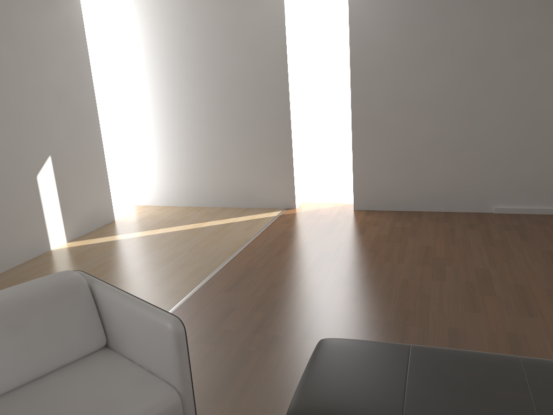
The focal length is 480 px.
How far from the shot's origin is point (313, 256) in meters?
4.22

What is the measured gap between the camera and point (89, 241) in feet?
16.7

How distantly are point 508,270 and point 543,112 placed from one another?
1.98m

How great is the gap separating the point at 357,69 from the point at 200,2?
1.99 metres

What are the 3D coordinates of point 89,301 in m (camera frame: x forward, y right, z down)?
(2.19, -0.86, 0.43)

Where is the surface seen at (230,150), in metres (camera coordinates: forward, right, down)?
(5.89, -0.56, -0.70)

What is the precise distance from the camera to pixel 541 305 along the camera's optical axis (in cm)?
310

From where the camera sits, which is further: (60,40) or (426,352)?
(60,40)

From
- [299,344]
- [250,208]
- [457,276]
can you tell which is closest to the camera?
[299,344]

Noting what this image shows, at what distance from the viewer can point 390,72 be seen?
5.08 meters

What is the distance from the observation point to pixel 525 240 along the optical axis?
4.25 meters

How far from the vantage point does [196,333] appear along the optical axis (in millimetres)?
3034

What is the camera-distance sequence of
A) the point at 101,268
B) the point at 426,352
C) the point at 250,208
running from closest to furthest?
1. the point at 426,352
2. the point at 101,268
3. the point at 250,208

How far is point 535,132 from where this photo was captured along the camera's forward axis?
4.79 meters

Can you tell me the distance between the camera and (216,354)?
2786 mm

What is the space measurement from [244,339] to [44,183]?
300 cm

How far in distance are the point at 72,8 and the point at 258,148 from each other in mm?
2508

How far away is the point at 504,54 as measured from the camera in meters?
4.70

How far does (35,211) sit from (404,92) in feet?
12.9

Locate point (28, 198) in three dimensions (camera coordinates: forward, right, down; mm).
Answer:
(4608, -2382, -86)

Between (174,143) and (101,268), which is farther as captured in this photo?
(174,143)

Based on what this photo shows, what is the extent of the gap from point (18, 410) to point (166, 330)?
2.06 ft
